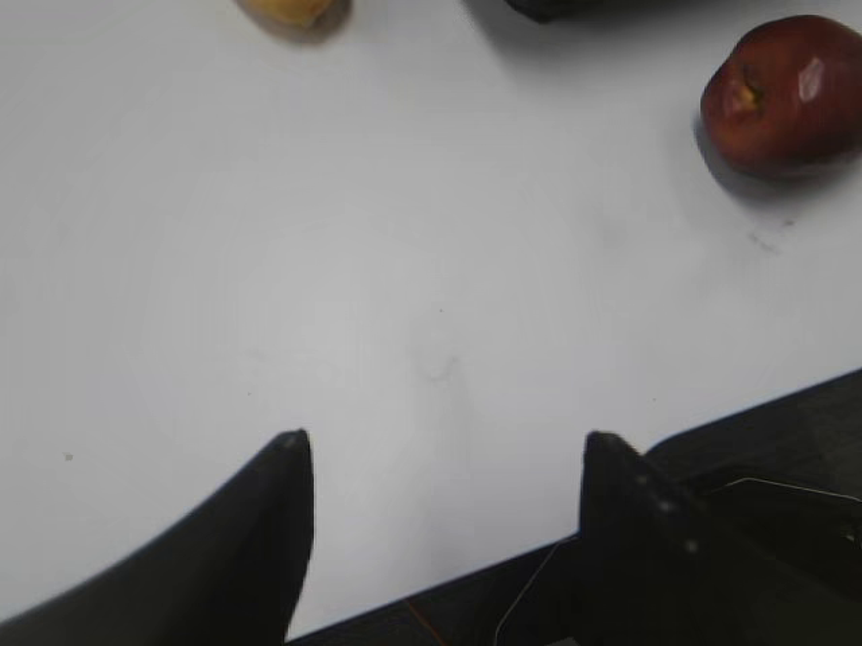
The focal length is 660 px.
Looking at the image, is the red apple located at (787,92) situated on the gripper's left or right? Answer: It's right for the red apple located at (787,92).
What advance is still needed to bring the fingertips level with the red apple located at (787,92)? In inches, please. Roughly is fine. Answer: The red apple located at (787,92): 8 inches.
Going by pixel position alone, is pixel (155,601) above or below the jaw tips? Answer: In the photo, pixel (155,601) is below the jaw tips.
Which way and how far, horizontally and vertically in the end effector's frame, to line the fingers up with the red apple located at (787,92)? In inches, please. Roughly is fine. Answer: The gripper should go 6 inches to the right and 2 inches up.
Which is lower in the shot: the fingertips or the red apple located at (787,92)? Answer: In the shot, the fingertips appear lower than the red apple located at (787,92).
